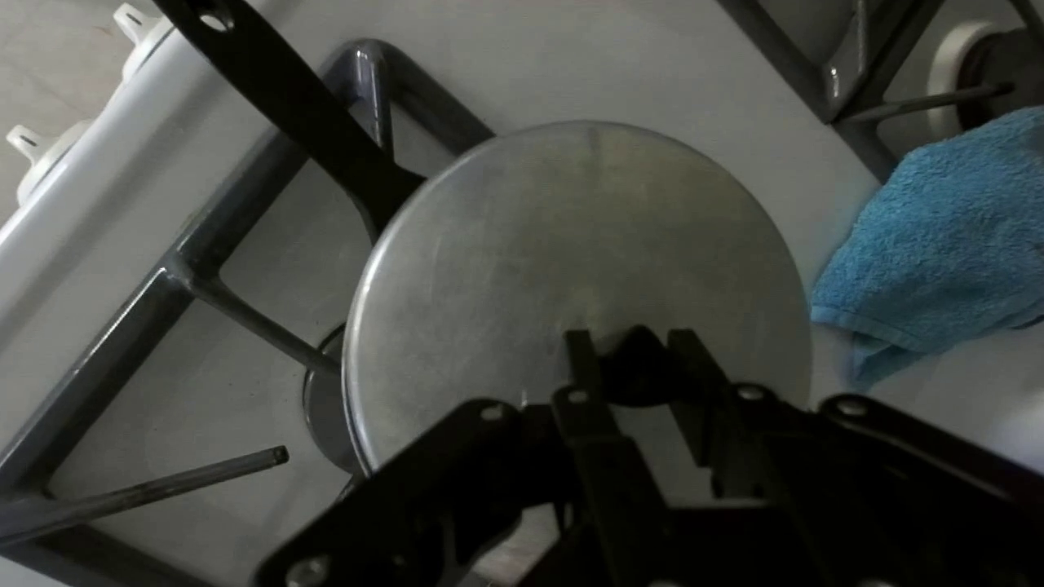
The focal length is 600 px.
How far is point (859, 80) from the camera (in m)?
0.34
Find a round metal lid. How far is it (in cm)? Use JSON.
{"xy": [571, 244], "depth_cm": 17.9}
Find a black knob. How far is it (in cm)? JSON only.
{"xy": [639, 367], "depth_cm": 16.5}
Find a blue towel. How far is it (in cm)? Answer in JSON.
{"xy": [947, 237], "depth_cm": 33.7}
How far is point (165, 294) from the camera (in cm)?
24.9
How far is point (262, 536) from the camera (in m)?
0.29
